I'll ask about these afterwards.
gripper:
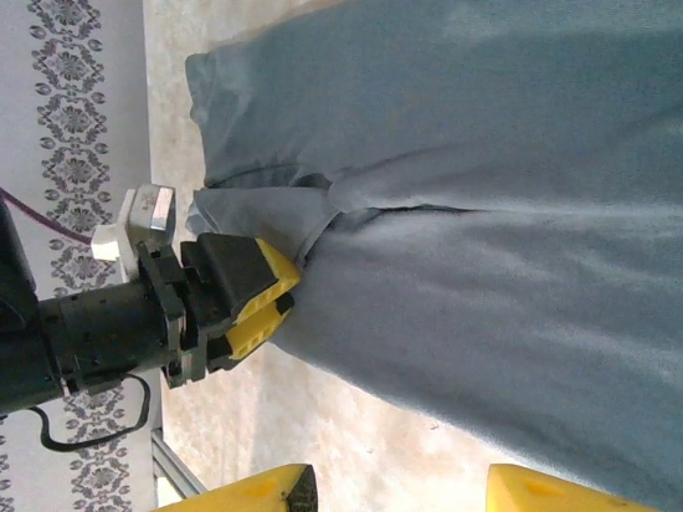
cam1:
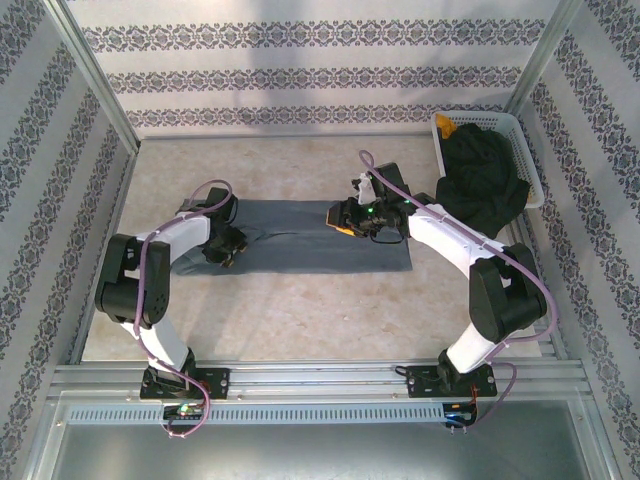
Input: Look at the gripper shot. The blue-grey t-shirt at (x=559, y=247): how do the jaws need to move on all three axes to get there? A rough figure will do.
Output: 3 in to the right / 0 in up / 5 in forward
